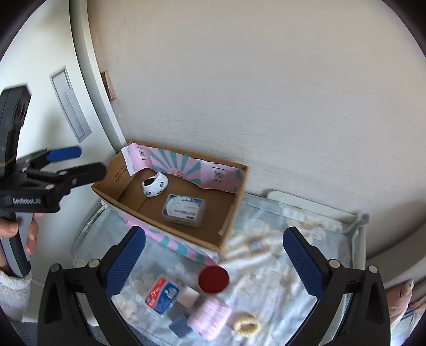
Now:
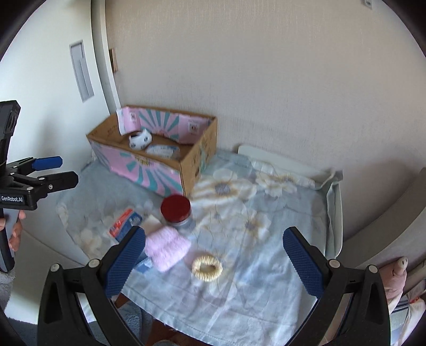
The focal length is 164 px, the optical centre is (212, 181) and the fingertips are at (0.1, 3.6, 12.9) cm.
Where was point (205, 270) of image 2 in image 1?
[245, 328]
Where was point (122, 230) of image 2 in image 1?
[160, 302]
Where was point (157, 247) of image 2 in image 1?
[204, 325]
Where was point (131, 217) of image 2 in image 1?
[166, 288]
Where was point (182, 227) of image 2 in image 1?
[220, 293]
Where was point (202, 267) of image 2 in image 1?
[242, 326]
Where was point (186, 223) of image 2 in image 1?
[224, 290]
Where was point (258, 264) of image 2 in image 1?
[290, 315]
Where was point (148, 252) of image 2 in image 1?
[197, 330]
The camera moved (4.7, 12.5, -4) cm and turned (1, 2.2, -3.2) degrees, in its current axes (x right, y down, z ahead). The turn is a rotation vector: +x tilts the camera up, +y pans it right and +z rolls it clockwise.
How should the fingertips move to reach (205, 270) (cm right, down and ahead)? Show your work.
Same point in image 1: (245, 328)
Lens distortion: too large to triangulate
Depth by eye: about 23.7 cm
Right of the camera: about -1.1 cm
Down from the camera: about 14.3 cm
Offset = (right, down, depth) - fingertips = (-1.1, 14.3, 23.7) - (0.1, 3.6, 12.9) = (-1.2, 10.7, 10.8) cm
Between the fingers? no
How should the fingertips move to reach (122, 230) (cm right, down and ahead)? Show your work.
Same point in image 1: (160, 302)
Lens distortion: too large to triangulate
Depth by eye: about 25.3 cm
Right of the camera: about -16.1 cm
Down from the camera: about 8.9 cm
Offset = (right, down, depth) - fingertips = (-16.1, 8.9, 25.3) - (0.1, 3.6, 12.9) = (-16.2, 5.3, 12.4) cm
Between the fingers? no
